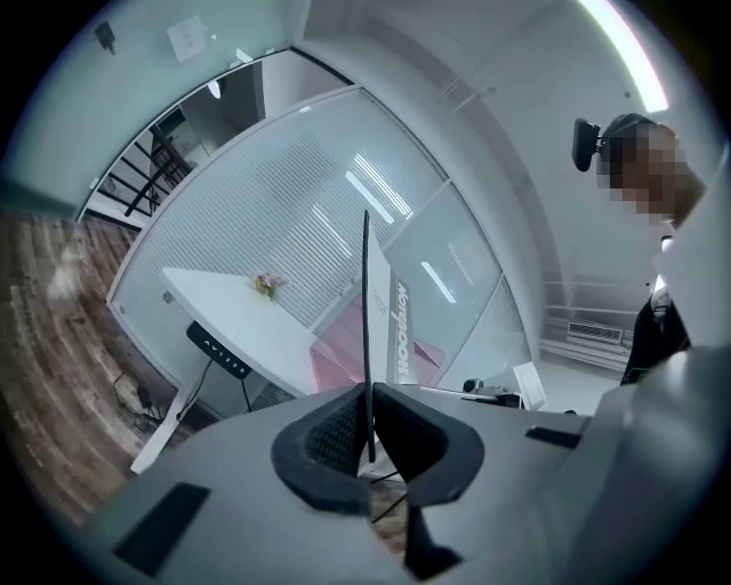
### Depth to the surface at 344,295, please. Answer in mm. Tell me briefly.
That's 937 millimetres.

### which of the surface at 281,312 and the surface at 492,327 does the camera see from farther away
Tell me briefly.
The surface at 492,327 is deeper.

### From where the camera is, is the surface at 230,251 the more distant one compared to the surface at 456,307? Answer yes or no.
No

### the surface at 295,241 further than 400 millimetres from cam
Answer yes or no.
Yes

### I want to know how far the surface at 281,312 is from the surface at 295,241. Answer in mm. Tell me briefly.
Around 369 millimetres, point to point.

